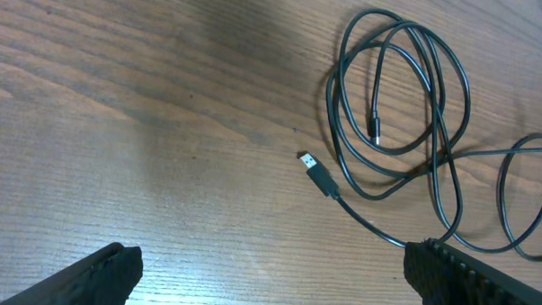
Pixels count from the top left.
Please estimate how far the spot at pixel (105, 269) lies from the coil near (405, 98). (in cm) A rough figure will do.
I'd say 30 cm.
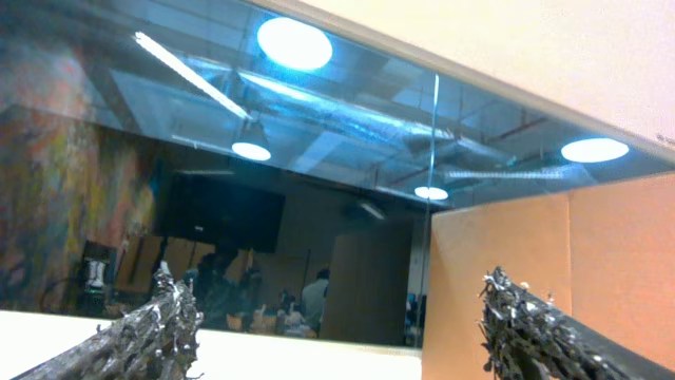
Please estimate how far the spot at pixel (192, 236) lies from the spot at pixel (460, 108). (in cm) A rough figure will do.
I'd say 137 cm.
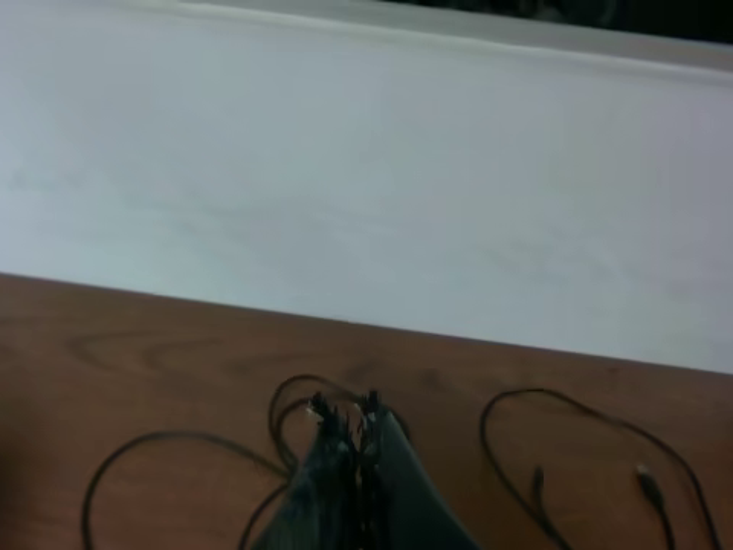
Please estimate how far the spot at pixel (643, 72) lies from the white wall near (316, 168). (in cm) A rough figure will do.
I'd say 33 cm.
